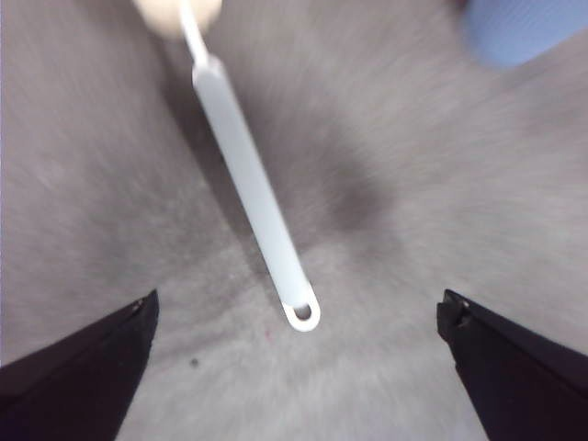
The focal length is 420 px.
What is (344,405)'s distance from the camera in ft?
0.787

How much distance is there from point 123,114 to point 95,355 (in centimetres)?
19.9

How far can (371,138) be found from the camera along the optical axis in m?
0.271

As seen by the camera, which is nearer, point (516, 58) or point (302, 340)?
point (302, 340)

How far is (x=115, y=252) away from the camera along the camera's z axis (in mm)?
243

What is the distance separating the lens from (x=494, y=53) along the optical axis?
0.277 metres

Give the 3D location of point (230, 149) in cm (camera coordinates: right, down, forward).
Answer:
(-4.2, -4.3, 25.0)

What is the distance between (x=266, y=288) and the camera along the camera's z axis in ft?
0.812

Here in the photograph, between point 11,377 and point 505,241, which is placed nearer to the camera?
point 11,377

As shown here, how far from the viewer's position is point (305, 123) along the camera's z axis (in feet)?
0.882

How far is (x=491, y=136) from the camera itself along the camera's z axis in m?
0.279

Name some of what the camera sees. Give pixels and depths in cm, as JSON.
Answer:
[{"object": "grey handle", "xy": [249, 184], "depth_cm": 25.0}]

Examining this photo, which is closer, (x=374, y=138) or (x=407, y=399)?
(x=407, y=399)

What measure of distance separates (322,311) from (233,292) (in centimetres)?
5.4

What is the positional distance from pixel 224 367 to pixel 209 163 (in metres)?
0.121

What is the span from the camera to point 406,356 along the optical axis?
248 mm

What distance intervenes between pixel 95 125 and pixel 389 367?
0.229 meters

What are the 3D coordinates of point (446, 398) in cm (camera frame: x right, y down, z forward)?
(8.6, 10.4, 24.6)
